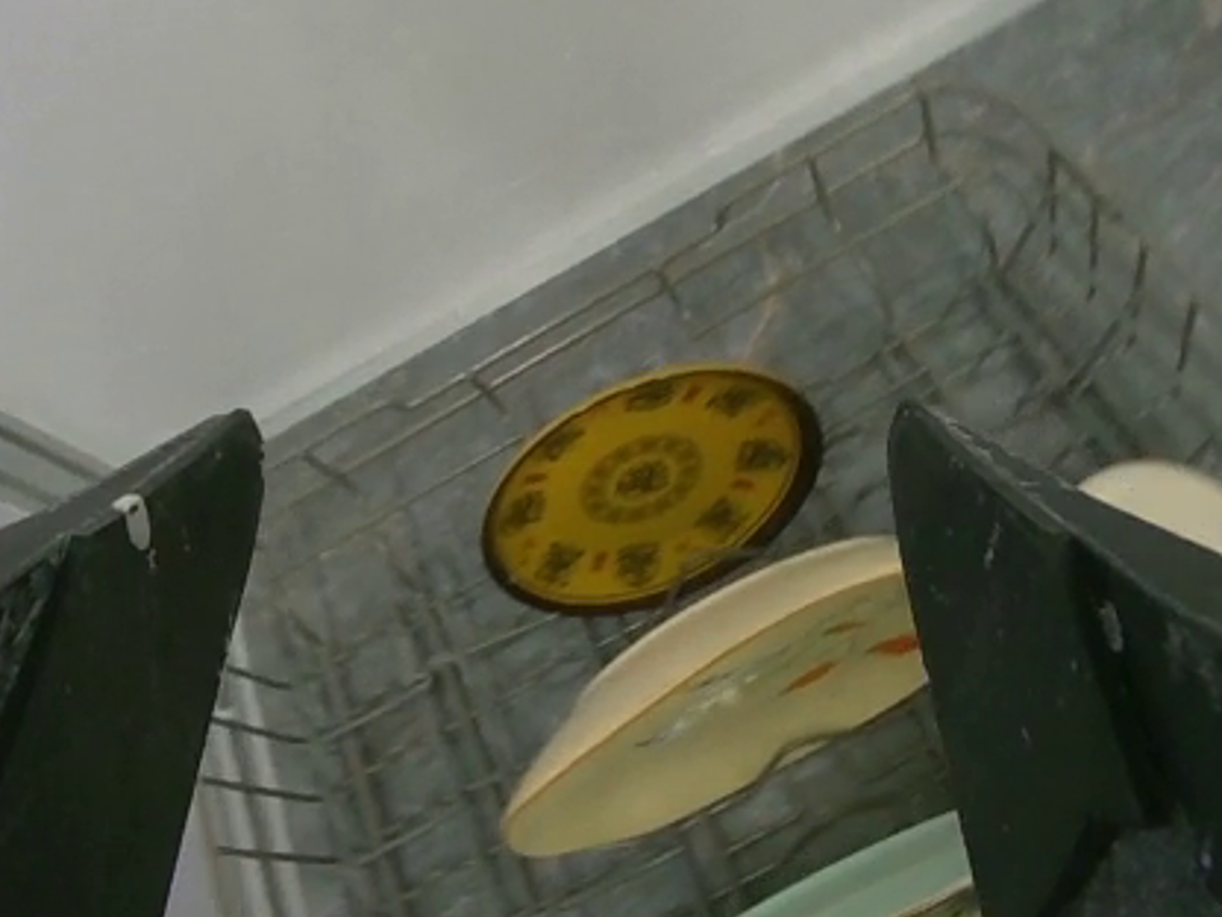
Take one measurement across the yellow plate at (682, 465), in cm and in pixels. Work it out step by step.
Physical size: about 14.9 cm
Opposite edges: (489, 569), (809, 408)
Size in the image = sqrt((809 - 489)^2 + (569 - 408)^2) = 358 px
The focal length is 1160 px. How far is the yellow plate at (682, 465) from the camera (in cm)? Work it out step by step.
Distance = focal length * physical size / size in the image = 1160 * 14.9 / 358 = 48.3 cm
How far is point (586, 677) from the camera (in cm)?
53.1
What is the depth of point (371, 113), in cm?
55.0
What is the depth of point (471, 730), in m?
0.536
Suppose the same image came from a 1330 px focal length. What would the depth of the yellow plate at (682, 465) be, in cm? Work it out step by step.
Distance = focal length * physical size / size in the image = 1330 * 14.9 / 358 = 55.4 cm
